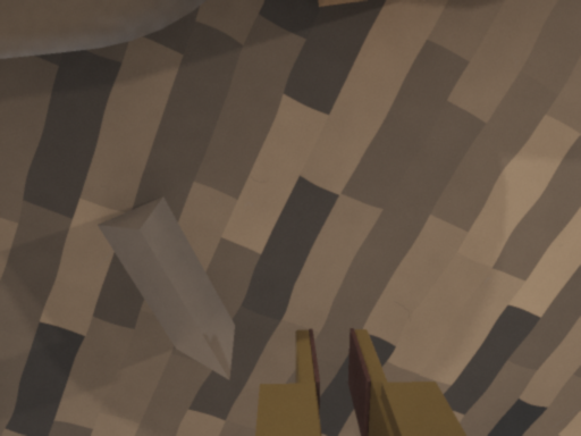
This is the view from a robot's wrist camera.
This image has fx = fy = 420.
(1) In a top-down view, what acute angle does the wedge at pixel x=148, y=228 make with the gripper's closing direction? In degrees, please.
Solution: 68
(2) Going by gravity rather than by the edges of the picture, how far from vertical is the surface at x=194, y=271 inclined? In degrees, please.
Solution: 0
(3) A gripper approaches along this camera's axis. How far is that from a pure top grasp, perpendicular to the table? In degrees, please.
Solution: 21
